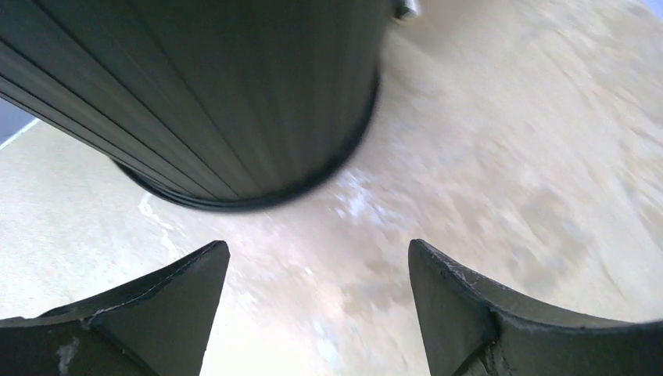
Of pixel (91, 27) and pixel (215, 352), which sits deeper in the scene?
pixel (215, 352)
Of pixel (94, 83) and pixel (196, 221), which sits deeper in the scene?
pixel (196, 221)
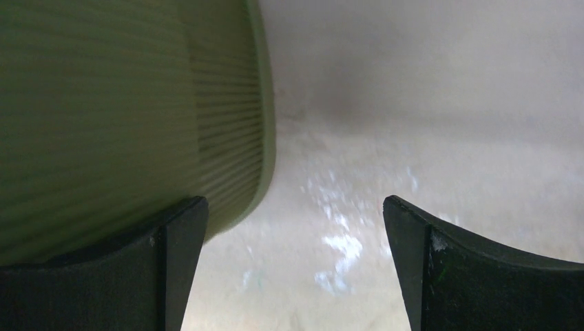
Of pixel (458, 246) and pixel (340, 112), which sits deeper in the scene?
pixel (340, 112)
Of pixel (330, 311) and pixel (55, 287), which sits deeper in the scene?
pixel (330, 311)
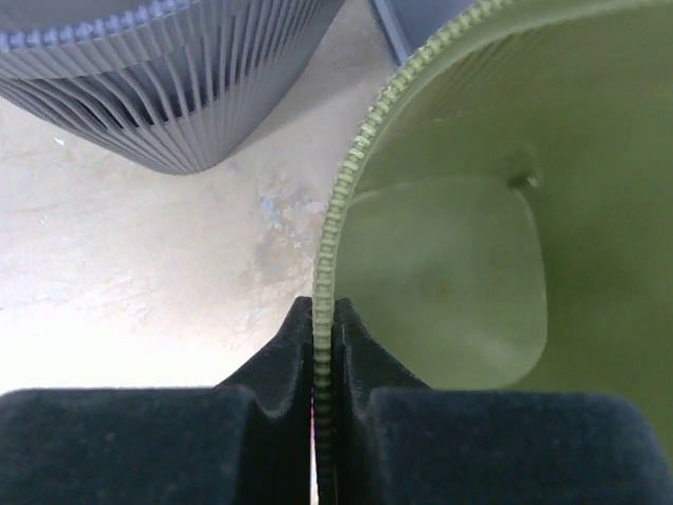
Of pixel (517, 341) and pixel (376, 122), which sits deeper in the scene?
pixel (517, 341)
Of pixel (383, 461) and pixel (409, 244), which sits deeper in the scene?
pixel (409, 244)
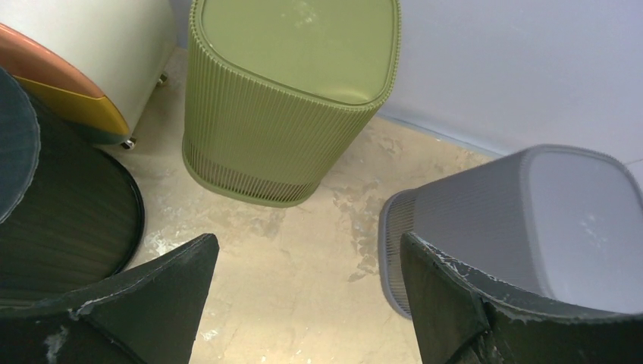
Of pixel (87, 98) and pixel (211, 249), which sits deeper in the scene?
pixel (87, 98)
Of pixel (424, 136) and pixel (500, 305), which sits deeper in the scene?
pixel (424, 136)
